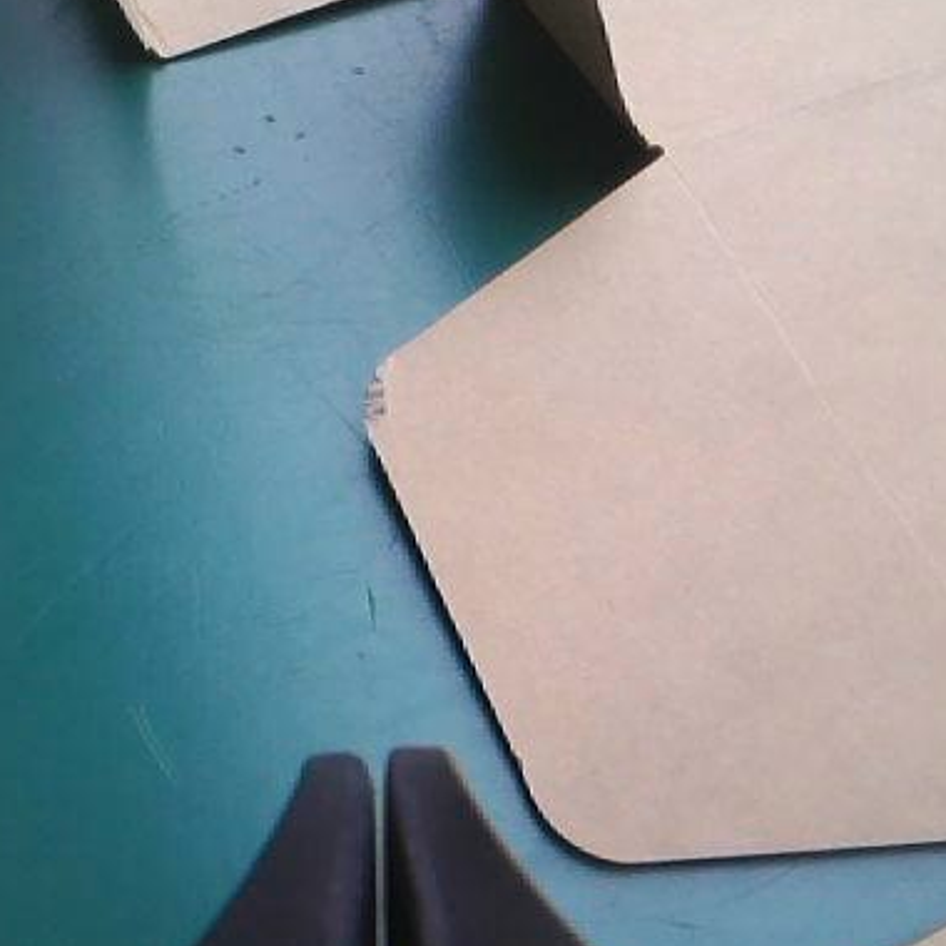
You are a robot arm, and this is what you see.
(1) How far left/right must the TCP travel to sit in line with the box @ x=753, y=558?
Solution: 83 millimeters to the right, more or less.
(2) How far must the jaws travel forward to reach the level of the box @ x=753, y=558?
Solution: 144 millimeters in the pointing direction.
